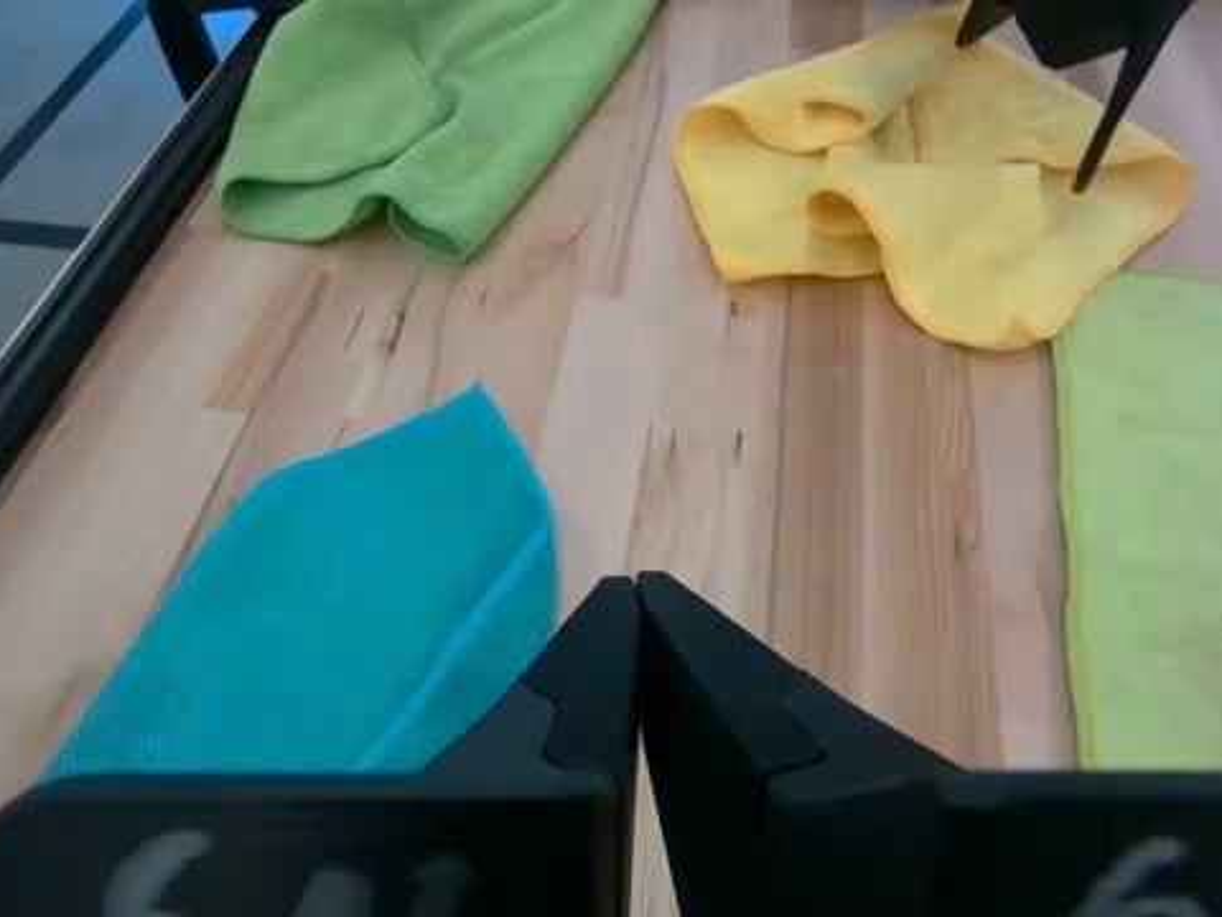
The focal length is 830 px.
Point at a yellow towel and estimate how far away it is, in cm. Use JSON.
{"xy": [963, 212], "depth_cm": 37.2}
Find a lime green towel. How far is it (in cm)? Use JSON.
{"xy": [421, 100], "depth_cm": 47.0}
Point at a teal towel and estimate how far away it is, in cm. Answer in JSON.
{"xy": [352, 622], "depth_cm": 29.9}
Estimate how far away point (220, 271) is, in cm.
41.8
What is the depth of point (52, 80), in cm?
211.3
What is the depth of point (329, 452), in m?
0.349
